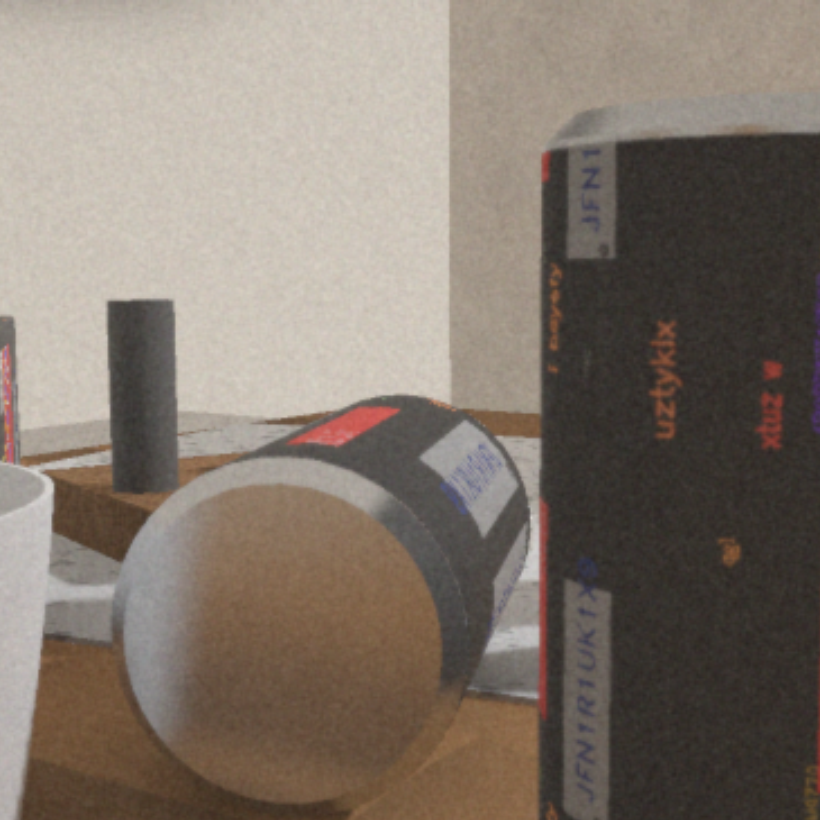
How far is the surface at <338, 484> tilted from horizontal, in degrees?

around 49°

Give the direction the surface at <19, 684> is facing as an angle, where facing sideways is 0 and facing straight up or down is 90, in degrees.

around 8°

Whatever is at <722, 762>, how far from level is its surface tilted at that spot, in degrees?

around 90°

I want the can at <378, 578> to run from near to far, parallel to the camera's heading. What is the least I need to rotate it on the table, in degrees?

around 10°

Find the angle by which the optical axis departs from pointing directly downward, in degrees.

around 84°

